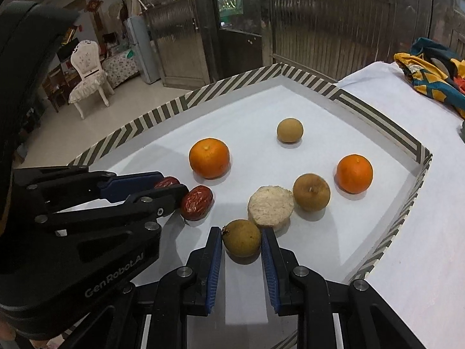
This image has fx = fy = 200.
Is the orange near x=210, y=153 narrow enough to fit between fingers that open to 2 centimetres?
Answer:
Nope.
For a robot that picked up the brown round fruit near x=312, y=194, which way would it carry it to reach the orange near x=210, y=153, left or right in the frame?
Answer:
Left.
